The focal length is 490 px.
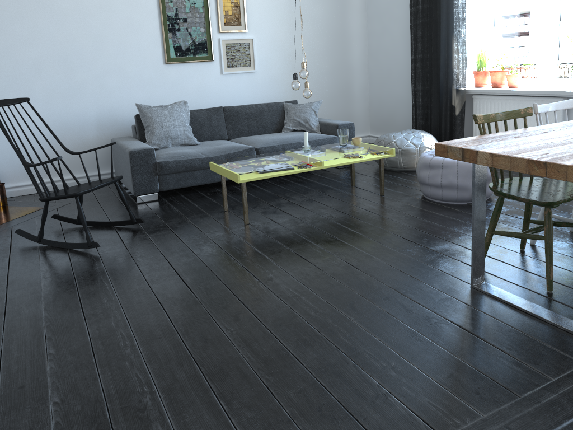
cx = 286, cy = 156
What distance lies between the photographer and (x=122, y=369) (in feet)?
6.30

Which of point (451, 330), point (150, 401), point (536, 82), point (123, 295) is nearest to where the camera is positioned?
point (150, 401)

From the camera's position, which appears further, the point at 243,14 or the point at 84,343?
the point at 243,14

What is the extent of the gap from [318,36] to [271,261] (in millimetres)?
4015

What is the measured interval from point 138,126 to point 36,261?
2.13 meters

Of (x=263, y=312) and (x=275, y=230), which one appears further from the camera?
(x=275, y=230)

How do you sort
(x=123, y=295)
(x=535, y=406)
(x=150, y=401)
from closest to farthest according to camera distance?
(x=535, y=406) < (x=150, y=401) < (x=123, y=295)

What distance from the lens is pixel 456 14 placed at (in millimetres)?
5040

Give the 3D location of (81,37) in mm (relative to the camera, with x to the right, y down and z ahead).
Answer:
(-2076, -1204, 4988)

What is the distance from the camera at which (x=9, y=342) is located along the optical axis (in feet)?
7.13

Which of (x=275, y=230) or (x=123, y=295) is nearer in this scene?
(x=123, y=295)

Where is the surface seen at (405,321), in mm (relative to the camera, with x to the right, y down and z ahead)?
(522, 723, 2161)

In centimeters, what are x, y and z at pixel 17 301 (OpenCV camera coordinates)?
(-140, 76, 257)

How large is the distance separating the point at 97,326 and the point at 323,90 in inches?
183

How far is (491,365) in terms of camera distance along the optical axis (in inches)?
71.6

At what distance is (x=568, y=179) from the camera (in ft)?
5.94

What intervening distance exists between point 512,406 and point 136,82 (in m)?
4.67

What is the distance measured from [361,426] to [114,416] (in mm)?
824

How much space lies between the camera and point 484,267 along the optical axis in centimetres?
265

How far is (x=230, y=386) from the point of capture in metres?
1.78

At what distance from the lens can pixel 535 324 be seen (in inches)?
81.6

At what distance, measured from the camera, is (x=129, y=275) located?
2.81 meters

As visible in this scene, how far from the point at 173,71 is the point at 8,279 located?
310 centimetres
